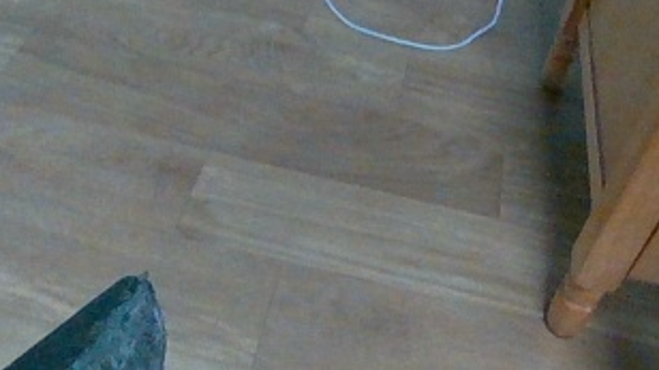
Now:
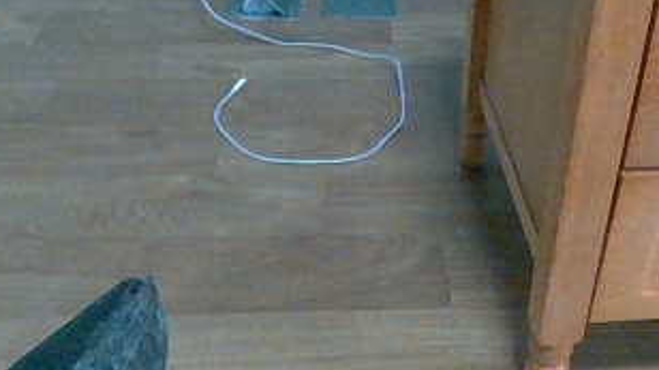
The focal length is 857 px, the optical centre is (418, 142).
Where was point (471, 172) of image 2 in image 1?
[549, 92]
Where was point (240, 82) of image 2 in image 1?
out of view
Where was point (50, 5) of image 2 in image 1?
out of view
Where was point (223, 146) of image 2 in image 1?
[317, 3]
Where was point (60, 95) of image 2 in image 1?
out of view
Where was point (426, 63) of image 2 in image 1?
out of view
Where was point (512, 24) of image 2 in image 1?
out of view
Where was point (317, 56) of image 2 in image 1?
out of view
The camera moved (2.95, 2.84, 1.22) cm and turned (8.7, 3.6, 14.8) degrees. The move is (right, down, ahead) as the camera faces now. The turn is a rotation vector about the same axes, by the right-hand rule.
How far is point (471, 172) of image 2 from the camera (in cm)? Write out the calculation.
In image 1: (549, 92)
Lens distortion: small
Corrected for the turn = (549, 92) rotated by (-8.7, -3.6, -14.8) degrees = (495, 196)
Disparity in x = 495 - 471 = 24 px
Pixels from centre = 495 - 418 = 77 px
Depth = (focal length * move right - pixels from centre * move ahead) / disparity = (857 * 2.95 - 77 * 1.22) / 24 = (2528.15 - 93.94) / 24 = 2434.21 / 24 = 101.4 cm
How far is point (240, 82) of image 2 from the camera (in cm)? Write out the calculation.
In image 1: out of view, so can't triangulate
Depth ~ 119.0 cm
